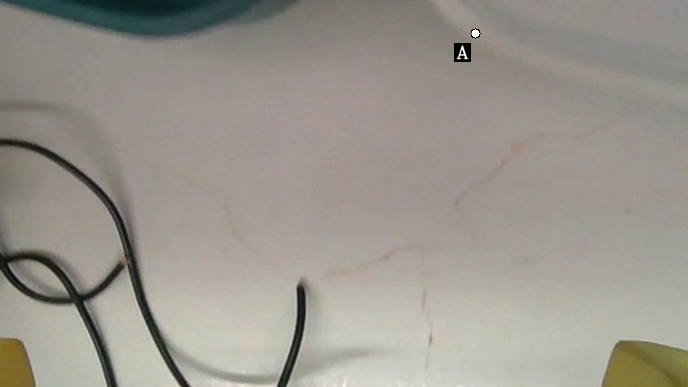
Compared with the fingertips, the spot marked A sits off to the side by 4 cm to the right.
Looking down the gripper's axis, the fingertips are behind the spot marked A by 7 cm.
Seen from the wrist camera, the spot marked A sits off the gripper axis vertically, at 4 cm up.
